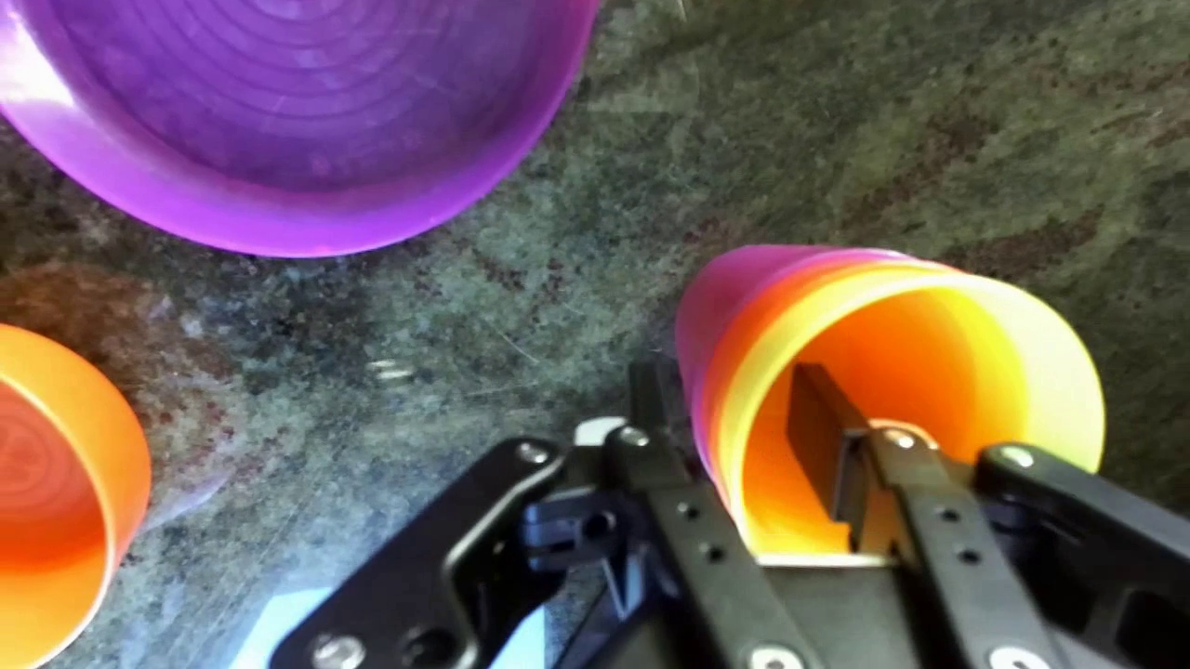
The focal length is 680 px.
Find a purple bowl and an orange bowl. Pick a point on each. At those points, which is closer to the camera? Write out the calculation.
Purple bowl: pixel (291, 126), depth ≈ 21.8 cm
Orange bowl: pixel (72, 438), depth ≈ 19.4 cm
Depths: 19.4 < 21.8
Closer: orange bowl
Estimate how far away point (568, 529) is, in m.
0.118
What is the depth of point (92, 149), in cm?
20.4
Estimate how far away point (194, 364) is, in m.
0.239
